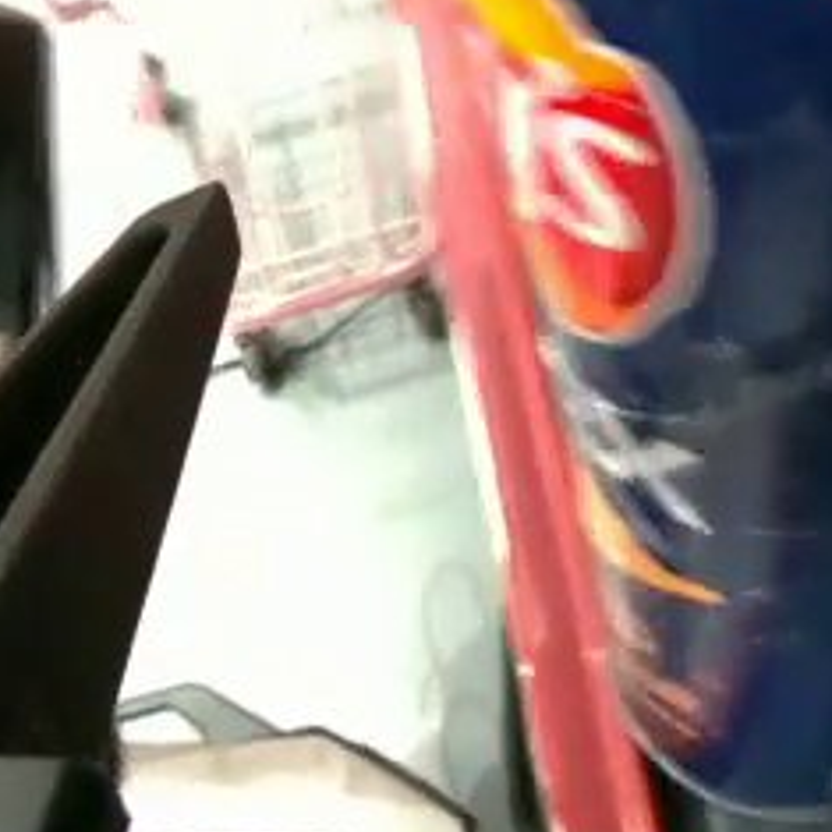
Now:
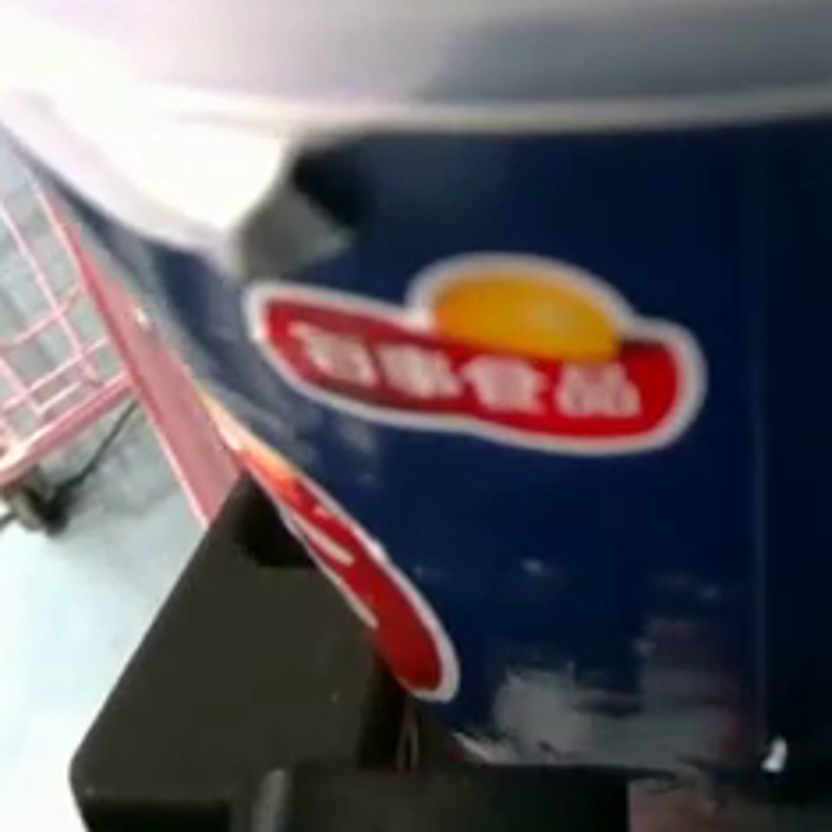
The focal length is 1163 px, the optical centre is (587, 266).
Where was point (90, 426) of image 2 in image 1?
[328, 307]
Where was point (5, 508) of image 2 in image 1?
[239, 354]
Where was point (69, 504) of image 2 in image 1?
[288, 369]
